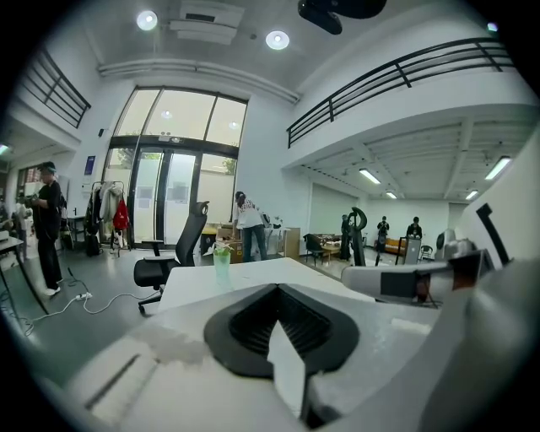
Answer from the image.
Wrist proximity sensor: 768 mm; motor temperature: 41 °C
<question>Which is at less depth: the point at (221, 260) or the point at (272, 216)?</question>
<answer>the point at (221, 260)</answer>
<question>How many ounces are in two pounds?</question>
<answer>There are 32 ounces in two pounds.</answer>
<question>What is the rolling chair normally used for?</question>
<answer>It is for sitting on, usually while working at a desk.</answer>
<question>the point at (362, 207) vs the point at (210, 106), which is further away</question>
<answer>the point at (362, 207)</answer>
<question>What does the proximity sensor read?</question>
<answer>768 mm</answer>
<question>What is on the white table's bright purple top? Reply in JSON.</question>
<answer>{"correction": "The table's top is white, not purple.", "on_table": "a clear cup with something green in it"}</answer>
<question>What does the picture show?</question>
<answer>A fisheye view of a bright, high-ceilinged workspace with a white table, an office chair, tall glass doors and several people standing around.</answer>
